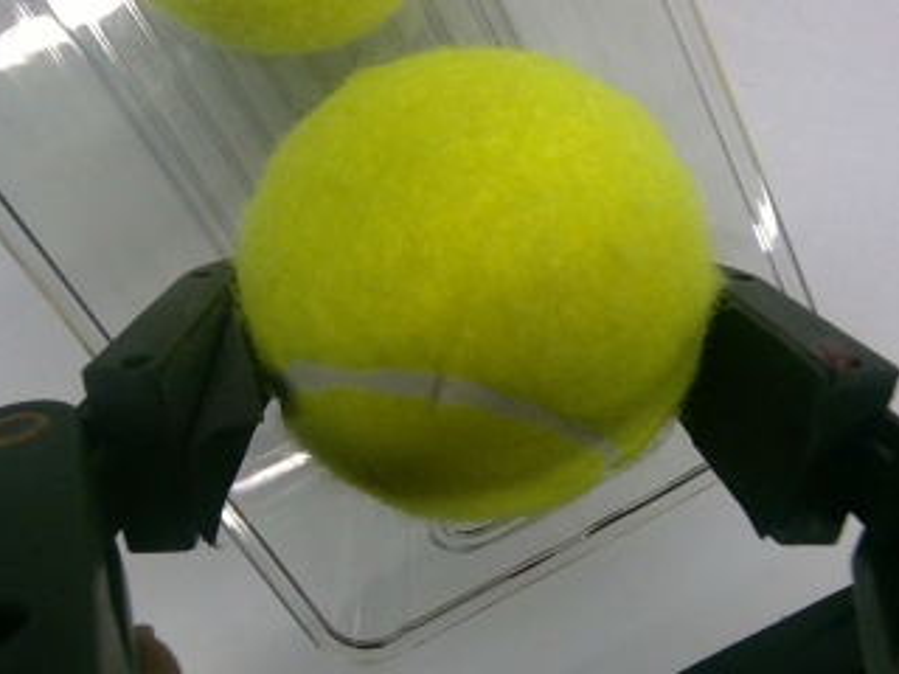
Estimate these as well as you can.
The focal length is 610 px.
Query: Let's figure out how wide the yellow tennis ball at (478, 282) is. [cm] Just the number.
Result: 5.3
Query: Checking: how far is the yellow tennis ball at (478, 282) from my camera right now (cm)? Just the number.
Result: 5.8
